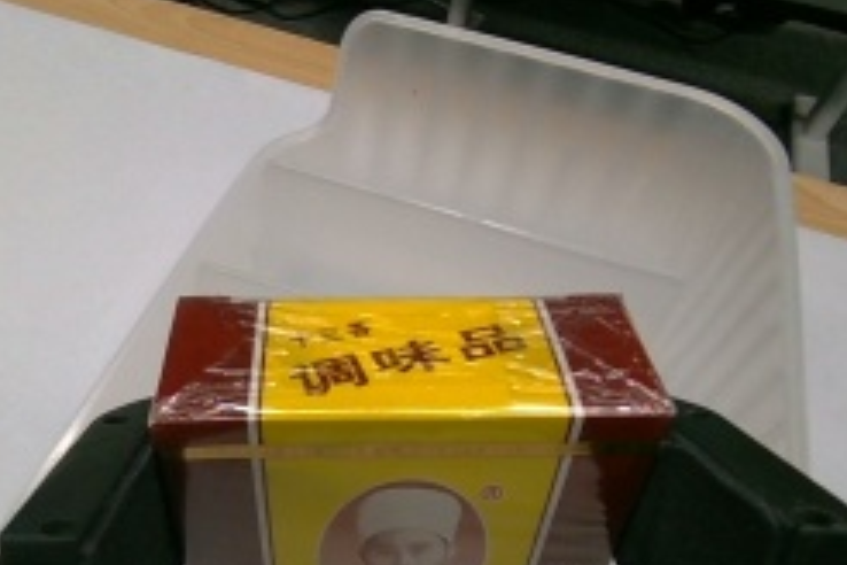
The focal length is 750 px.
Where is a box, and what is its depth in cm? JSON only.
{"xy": [404, 439], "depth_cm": 8.1}
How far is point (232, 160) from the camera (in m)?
0.32
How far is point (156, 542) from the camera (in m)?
0.08
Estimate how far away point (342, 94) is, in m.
0.24
